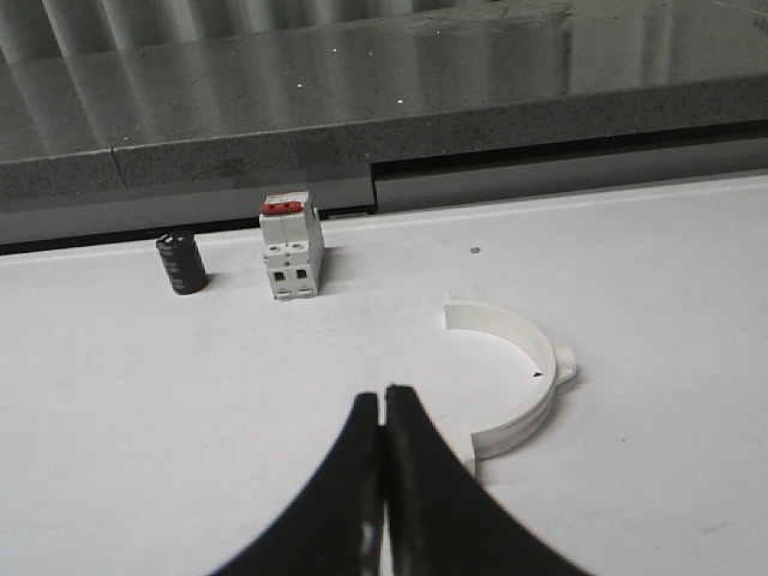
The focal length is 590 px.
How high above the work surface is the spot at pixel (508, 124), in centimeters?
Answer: around 8.2 cm
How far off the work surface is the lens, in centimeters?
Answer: around 25.3 cm
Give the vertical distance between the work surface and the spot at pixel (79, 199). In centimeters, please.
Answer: around 5.3 cm
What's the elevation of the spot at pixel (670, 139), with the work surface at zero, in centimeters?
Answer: around 3.8 cm
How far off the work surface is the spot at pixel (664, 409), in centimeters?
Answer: around 0.0 cm
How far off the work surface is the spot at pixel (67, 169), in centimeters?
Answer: around 8.7 cm
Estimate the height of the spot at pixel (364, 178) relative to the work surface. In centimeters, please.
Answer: around 4.3 cm
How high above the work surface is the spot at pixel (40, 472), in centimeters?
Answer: around 0.0 cm
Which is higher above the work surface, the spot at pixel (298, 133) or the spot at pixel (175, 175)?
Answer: the spot at pixel (298, 133)
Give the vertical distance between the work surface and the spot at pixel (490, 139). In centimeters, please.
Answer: around 7.0 cm
